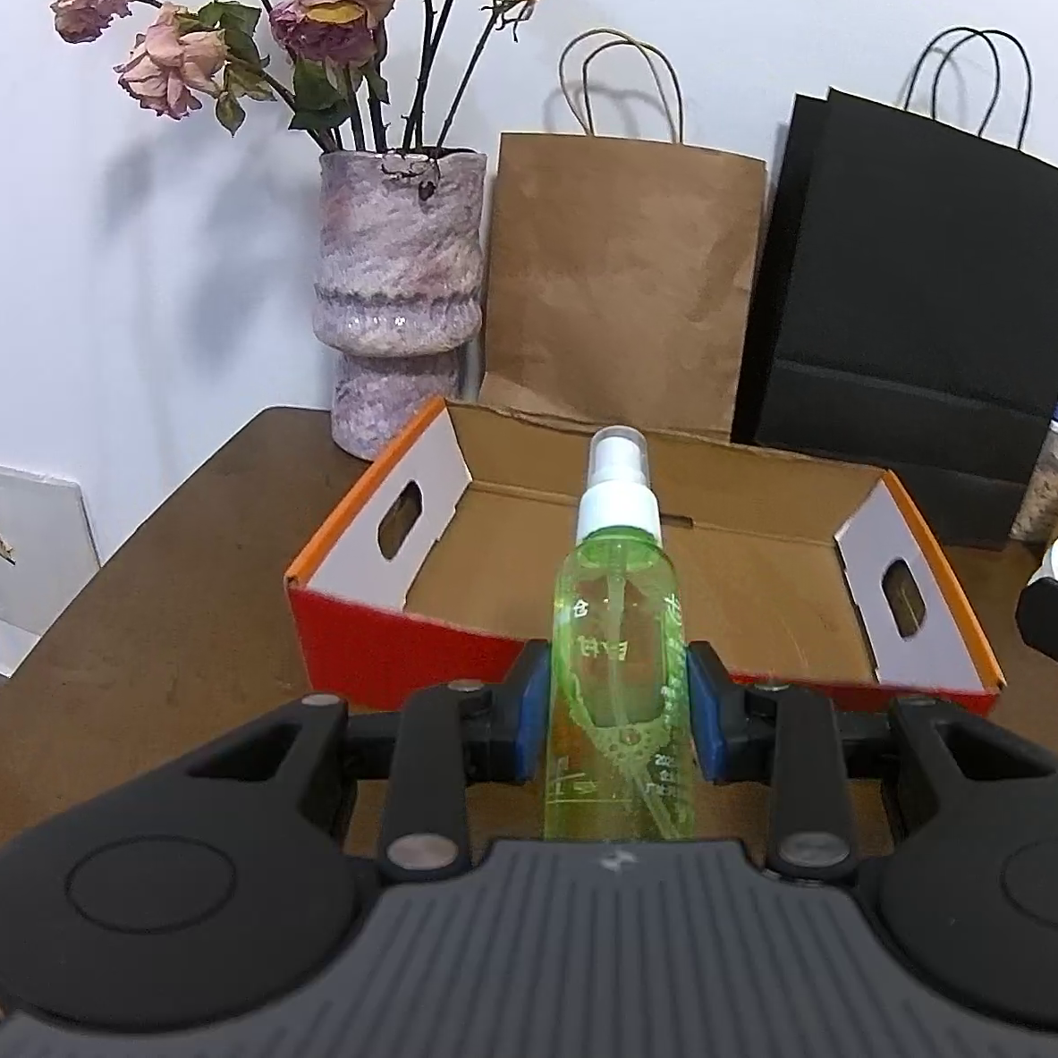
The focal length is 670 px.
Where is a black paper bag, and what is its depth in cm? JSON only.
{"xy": [929, 260], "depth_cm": 43.1}
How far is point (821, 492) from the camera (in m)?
0.48
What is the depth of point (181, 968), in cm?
3.6
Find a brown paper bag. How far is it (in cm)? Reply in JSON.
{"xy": [622, 244], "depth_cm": 48.2}
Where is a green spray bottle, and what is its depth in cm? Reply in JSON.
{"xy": [622, 753], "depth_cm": 12.2}
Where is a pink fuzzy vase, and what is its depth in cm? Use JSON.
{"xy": [398, 281], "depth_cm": 43.1}
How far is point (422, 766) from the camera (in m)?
0.08
